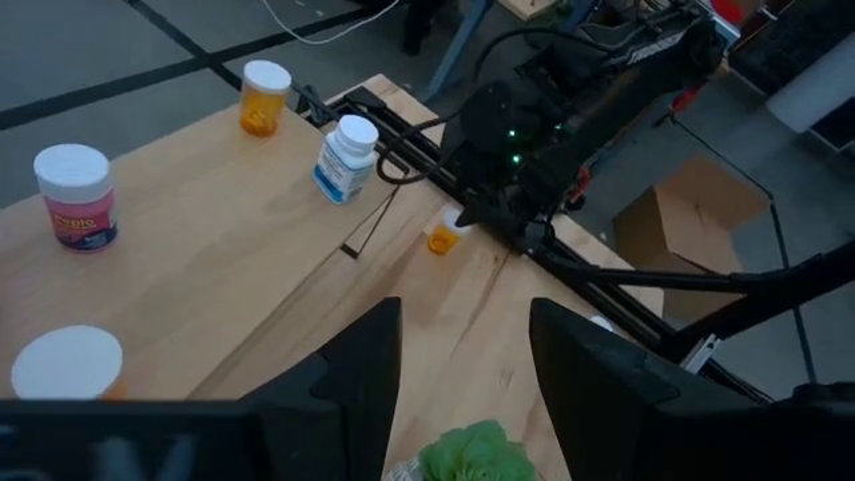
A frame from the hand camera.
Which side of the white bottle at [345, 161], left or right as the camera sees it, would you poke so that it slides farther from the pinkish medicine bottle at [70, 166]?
left
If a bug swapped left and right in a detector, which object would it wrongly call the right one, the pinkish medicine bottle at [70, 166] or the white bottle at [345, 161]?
the pinkish medicine bottle
